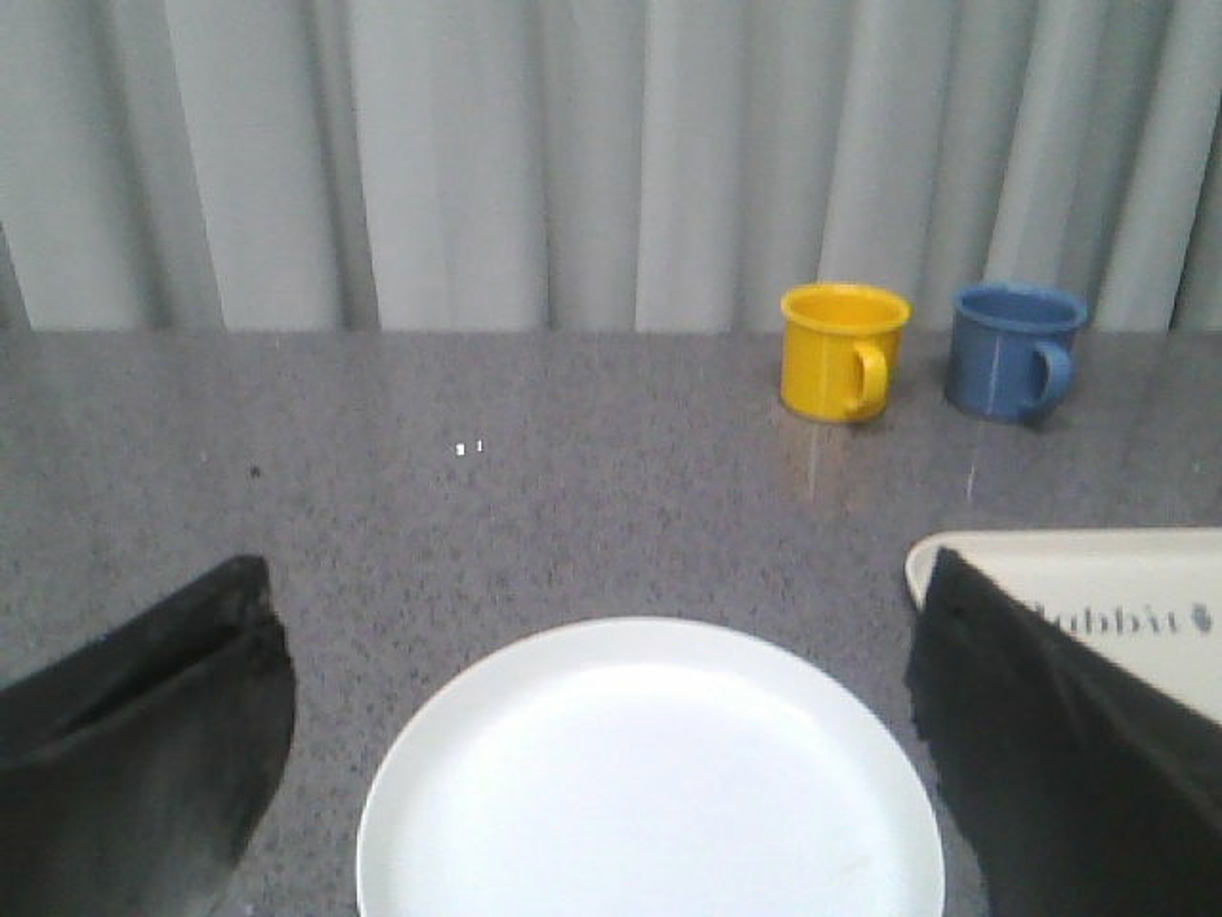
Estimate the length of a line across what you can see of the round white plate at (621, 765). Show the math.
True span ≈ 18.6 cm
Edge pixels: (380, 767), (911, 767)
Apparent span = 911 − 380 = 531 px
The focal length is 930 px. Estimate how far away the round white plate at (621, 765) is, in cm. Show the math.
Depth = focal length × true span / apparent span = 930 × 18.6 / 531 = 32.6 cm
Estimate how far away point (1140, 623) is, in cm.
41.1
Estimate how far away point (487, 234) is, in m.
0.688
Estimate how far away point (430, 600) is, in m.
0.440
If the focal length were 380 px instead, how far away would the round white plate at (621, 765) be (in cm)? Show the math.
Depth = focal length × true span / apparent span = 380 × 18.6 / 531 = 13.3 cm
